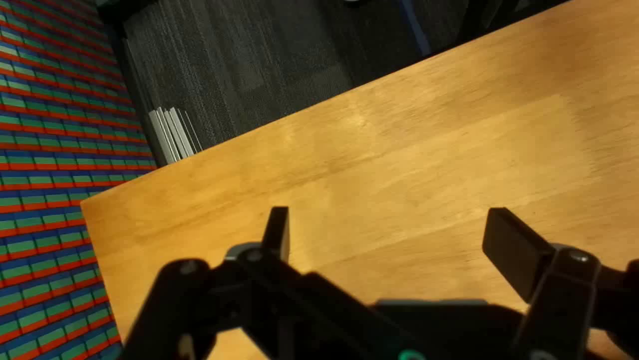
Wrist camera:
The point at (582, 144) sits twenty-nine centimetres from the camera.
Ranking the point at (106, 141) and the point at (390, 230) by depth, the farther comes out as the point at (106, 141).
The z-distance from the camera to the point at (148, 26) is one hundred twenty-four centimetres.
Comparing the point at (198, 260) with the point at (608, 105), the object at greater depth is the point at (608, 105).
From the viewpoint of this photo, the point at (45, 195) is seventy centimetres away.
